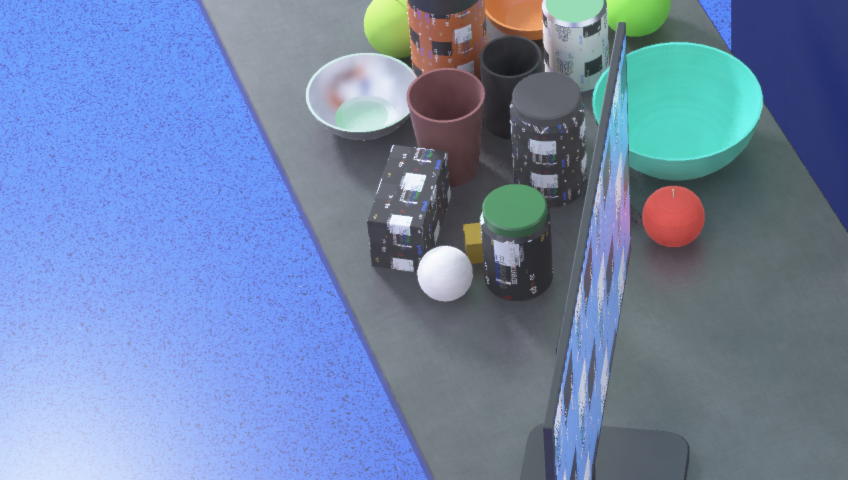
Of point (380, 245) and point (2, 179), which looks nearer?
point (380, 245)

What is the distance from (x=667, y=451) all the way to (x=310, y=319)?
3.935 ft

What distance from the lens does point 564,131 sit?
3660mm

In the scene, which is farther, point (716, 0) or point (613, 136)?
point (716, 0)

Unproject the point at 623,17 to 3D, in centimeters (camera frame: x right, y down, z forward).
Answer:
(23.1, -25.7, 388.6)

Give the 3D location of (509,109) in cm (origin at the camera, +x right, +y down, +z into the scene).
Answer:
(9.7, -14.7, 379.2)

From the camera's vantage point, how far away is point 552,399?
296.8cm

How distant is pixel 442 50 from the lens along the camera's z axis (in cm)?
378.9

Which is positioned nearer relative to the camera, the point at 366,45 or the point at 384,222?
the point at 384,222

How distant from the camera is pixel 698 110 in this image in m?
3.83

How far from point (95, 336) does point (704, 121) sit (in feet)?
3.72

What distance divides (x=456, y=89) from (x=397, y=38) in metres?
0.15

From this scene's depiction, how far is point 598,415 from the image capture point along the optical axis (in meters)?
3.33

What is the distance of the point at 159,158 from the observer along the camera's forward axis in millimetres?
4839

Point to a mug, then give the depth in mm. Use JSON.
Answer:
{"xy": [504, 76], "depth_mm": 3758}

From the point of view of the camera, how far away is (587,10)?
3806 mm

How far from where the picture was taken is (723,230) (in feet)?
12.16

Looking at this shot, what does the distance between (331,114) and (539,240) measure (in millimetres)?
384
